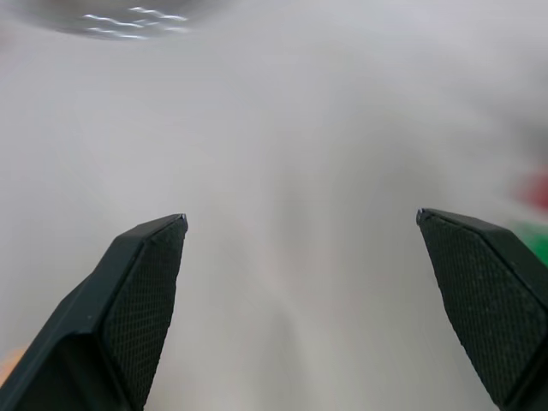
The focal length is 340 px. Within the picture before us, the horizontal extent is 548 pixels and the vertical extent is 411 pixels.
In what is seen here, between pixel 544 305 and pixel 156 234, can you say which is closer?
pixel 544 305

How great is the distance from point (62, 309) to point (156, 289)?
2.0cm

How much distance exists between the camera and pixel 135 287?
0.065m

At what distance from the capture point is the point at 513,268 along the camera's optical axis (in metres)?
0.063

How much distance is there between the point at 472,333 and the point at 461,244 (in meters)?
0.020

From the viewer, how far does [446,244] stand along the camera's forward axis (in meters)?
0.085

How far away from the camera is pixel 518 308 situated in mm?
61

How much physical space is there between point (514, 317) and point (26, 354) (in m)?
0.084

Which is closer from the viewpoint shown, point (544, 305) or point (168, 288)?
point (544, 305)

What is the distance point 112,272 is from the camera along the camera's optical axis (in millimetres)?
63

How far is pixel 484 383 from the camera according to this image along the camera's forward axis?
0.070 metres

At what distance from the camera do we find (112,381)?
2.37 inches

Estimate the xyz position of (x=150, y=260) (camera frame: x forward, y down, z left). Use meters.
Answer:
(0.071, 0.011, 0.026)

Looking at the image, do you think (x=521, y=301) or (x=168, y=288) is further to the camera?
(x=168, y=288)

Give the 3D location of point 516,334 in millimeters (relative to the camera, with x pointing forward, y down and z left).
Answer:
(61, 23, -44)

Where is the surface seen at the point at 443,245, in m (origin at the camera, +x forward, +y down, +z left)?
(0.086, 0.010, -0.044)

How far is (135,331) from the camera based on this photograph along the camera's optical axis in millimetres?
65

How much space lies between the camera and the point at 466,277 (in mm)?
75

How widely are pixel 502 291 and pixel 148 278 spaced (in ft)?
0.233

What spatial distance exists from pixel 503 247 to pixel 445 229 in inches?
0.73
